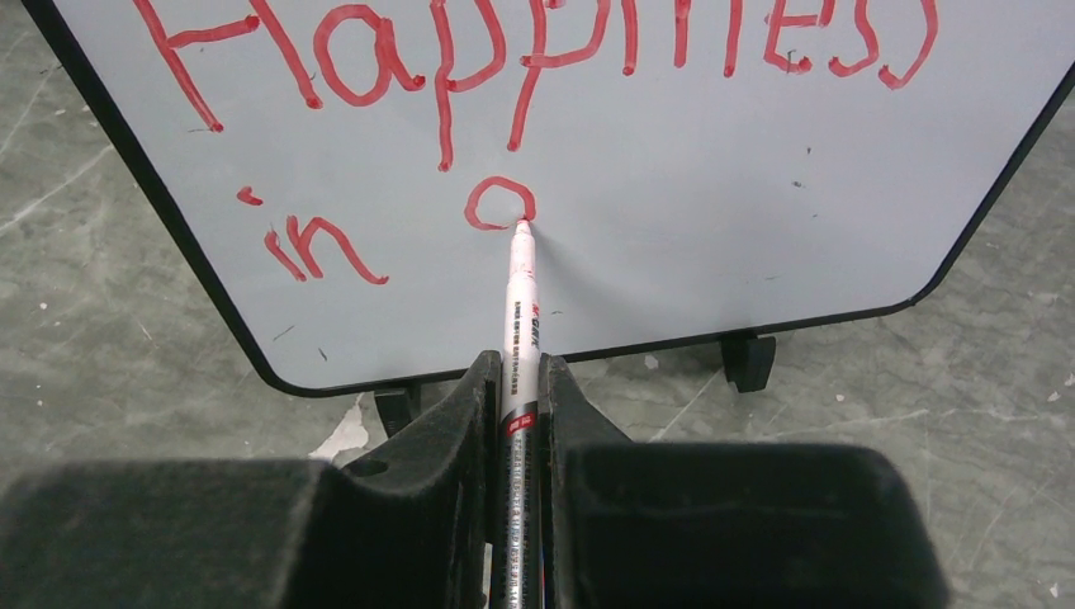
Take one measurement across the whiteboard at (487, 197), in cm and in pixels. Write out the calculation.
Real size ≈ 29.8 cm
Edges: (151, 197), (989, 197)
Apparent size = 989 - 151 = 838 px
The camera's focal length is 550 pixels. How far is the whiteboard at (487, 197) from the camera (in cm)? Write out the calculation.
Depth = focal length · real size / apparent size = 550 · 29.8 / 838 = 19.6 cm
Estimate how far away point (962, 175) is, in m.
0.21
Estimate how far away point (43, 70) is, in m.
0.28
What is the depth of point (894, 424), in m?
0.27
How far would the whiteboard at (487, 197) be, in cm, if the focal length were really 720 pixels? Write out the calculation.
Depth = focal length · real size / apparent size = 720 · 29.8 / 838 = 25.6 cm
